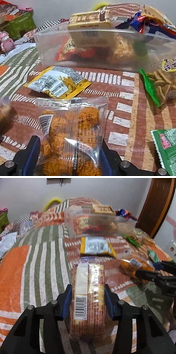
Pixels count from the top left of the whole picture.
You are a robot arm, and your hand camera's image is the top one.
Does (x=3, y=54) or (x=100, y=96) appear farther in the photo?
(x=3, y=54)

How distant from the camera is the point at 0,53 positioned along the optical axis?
0.934 m

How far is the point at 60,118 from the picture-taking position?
0.118 m

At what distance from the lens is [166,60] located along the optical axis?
0.536 feet

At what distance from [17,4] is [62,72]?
2012 millimetres

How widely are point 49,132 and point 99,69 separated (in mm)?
146

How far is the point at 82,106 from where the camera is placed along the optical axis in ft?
0.422

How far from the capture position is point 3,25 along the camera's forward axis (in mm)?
1225

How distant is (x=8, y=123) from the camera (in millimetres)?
153

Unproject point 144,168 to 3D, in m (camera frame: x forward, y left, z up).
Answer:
(0.095, -0.056, -0.070)

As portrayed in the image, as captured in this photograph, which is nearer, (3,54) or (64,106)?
(64,106)

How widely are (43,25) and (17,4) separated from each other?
1067 millimetres

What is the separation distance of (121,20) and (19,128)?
48.3 centimetres

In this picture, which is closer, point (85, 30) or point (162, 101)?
point (162, 101)

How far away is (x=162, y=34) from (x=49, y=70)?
19.3 centimetres

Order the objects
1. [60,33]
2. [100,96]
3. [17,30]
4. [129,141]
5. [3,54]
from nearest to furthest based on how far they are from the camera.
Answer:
[129,141]
[100,96]
[60,33]
[3,54]
[17,30]

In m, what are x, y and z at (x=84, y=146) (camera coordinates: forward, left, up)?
(0.098, 0.002, -0.047)

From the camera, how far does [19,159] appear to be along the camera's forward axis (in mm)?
69

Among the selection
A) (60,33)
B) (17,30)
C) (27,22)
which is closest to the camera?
(60,33)

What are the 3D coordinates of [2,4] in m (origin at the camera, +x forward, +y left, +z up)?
(1.390, 1.211, 1.379)

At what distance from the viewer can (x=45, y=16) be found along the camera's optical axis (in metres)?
1.568

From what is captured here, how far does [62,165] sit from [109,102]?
0.334ft

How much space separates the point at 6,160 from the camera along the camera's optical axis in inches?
4.31
